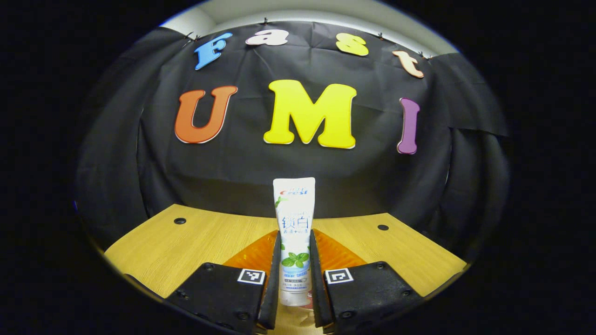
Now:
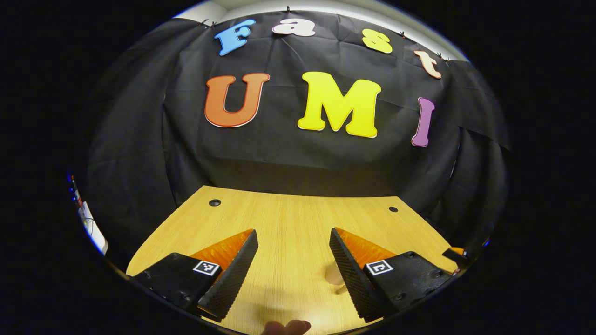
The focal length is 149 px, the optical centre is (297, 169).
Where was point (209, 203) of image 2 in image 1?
[175, 220]
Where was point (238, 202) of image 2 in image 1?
[204, 222]
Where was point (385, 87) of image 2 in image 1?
[362, 91]
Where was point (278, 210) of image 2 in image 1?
[244, 233]
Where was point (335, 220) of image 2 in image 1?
hidden
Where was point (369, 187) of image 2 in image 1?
[353, 204]
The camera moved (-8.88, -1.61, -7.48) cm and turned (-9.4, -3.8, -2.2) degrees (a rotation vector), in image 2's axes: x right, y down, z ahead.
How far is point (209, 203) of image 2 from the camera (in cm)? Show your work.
In image 1: (175, 220)
Lens distortion: too large to triangulate
Depth ≈ 56.1 cm
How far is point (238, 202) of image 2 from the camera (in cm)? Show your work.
In image 1: (204, 222)
Lens distortion: too large to triangulate
Depth ≈ 60.9 cm
